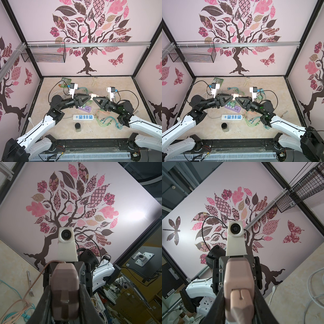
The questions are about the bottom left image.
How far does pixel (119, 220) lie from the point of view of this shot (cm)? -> 74.7cm
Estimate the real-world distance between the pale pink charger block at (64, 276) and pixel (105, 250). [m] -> 0.726m
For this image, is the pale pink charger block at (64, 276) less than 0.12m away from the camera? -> Yes
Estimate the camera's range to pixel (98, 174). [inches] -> 26.1in
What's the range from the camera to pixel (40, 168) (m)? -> 0.601m
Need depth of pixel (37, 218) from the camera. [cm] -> 66.4cm
